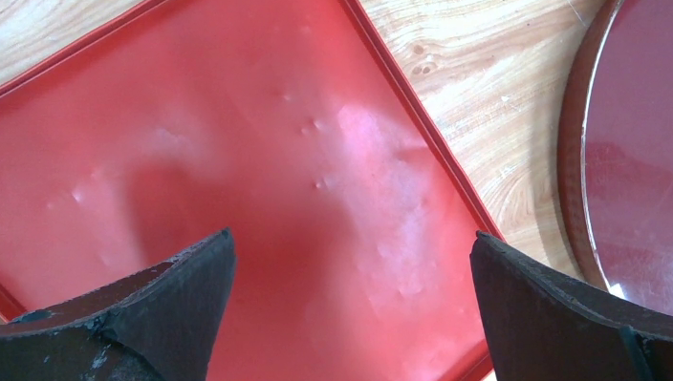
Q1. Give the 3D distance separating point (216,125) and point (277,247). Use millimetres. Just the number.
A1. 64

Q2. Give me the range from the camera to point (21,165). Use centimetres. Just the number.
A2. 17.5

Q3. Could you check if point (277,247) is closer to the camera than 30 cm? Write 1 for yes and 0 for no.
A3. 1

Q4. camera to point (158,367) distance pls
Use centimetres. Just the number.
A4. 9.2

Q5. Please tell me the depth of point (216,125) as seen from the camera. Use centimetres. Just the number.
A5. 19.3

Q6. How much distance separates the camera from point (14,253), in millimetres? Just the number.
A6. 176

